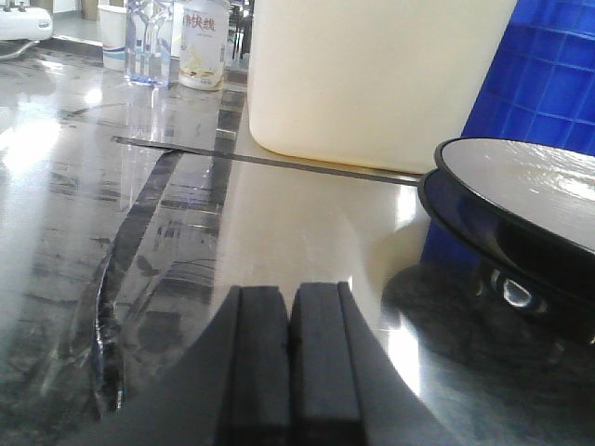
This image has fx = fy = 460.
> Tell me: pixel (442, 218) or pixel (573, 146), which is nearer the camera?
Pixel (442, 218) is nearer.
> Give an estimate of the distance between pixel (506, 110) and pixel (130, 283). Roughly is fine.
roughly 43 centimeters
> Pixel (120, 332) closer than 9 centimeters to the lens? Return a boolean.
false
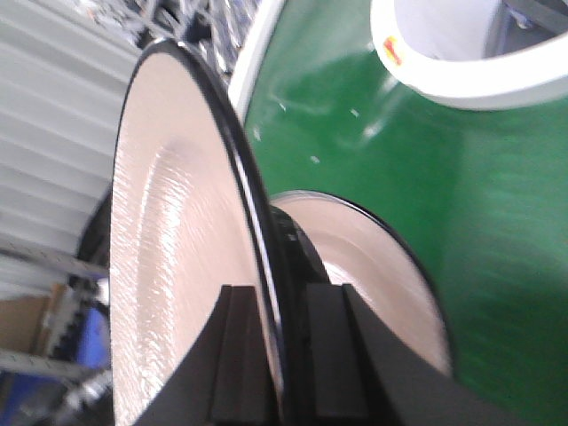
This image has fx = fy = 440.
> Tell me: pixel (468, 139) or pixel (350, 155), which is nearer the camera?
Pixel (468, 139) is nearer.
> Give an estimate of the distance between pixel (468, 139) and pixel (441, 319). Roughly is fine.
roughly 25 centimeters
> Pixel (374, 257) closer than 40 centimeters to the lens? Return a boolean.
true
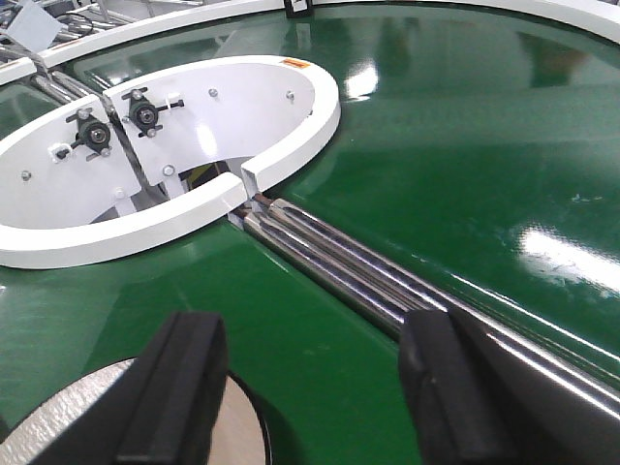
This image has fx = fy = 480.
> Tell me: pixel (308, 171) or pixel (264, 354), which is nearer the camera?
Pixel (264, 354) is nearer.
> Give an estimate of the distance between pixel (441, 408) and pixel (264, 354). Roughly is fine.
roughly 37 centimeters
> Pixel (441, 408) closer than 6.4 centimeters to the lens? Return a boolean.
false
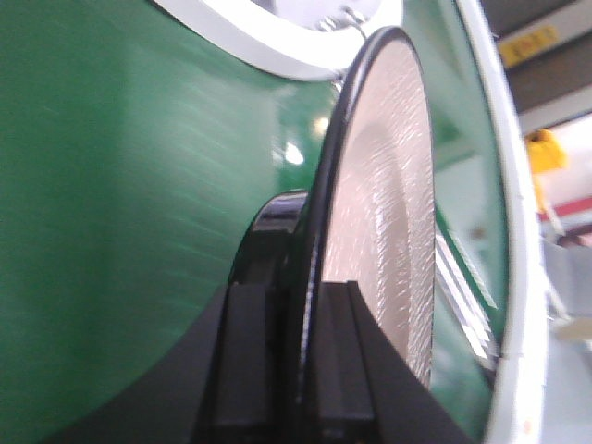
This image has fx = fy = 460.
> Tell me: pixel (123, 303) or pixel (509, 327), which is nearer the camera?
Pixel (123, 303) is nearer.
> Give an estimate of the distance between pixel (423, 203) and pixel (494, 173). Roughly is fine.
roughly 79 centimeters
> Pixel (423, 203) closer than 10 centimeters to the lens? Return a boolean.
false
